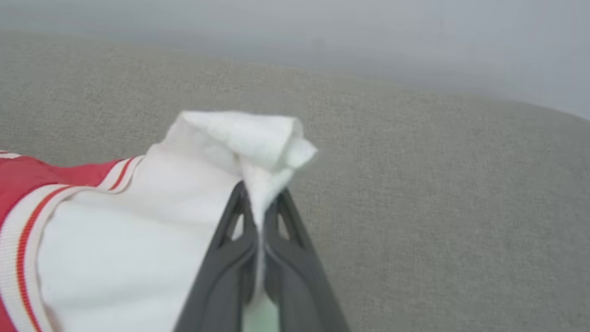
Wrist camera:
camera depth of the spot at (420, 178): 32.0 centimeters
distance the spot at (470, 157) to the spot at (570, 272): 11.2 centimeters
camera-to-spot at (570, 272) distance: 29.4 centimeters
